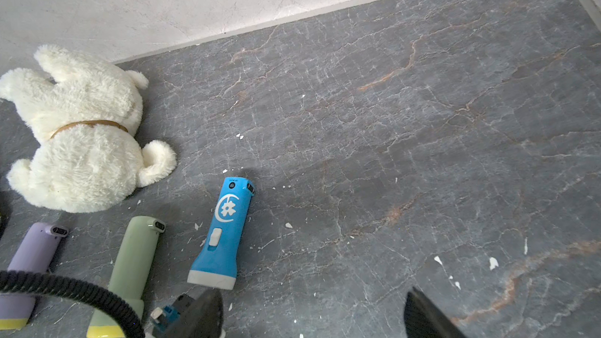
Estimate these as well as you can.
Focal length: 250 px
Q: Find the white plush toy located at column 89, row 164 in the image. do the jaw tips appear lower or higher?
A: The jaw tips are lower in the image.
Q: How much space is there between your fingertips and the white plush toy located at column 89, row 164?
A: Estimated at 347mm.
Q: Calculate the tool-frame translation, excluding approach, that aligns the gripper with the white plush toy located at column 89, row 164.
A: Move 276mm left and 54mm down.
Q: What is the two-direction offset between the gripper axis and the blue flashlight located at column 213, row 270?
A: It's 104mm left and 118mm down in the gripper's frame.
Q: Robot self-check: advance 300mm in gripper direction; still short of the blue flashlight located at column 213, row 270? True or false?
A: False.
